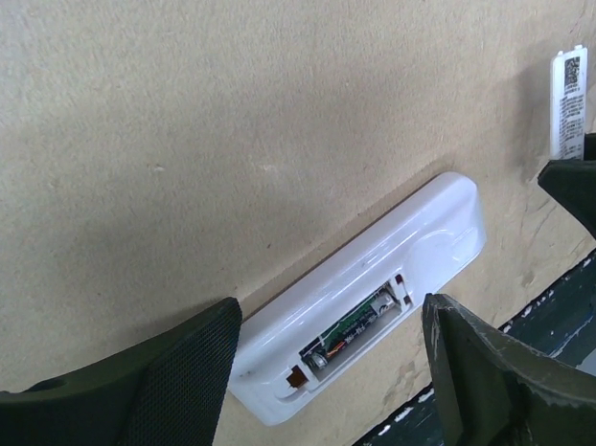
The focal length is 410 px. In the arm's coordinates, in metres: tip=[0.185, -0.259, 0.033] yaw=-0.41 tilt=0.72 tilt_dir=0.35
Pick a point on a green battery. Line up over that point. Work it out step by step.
Green battery: at (333, 340)
Where the gripper would land: (325, 290)
Gap right in the image: about 0.003 m
Gap up in the image: about -0.024 m
Image right, in the arm's axes = (cos(yaw), sin(yaw)) = (cos(-0.41), sin(-0.41)) = (0.917, -0.399)
Image up, in the arm's axes = (-sin(yaw), cos(yaw)) = (0.399, 0.917)
Move = gap right * image right + gap up * image up = 0.003 * (0.917, -0.399) + (-0.024) * (0.399, 0.917) = (-0.007, -0.023) m
New position = tip + move = (0.185, -0.259) + (-0.007, -0.023) = (0.178, -0.282) m
Length of the move = sqrt((-0.007)^2 + (-0.023)^2) = 0.024 m
Lined up before the move (within 0.02 m)? 0.024 >= 0.02, so no
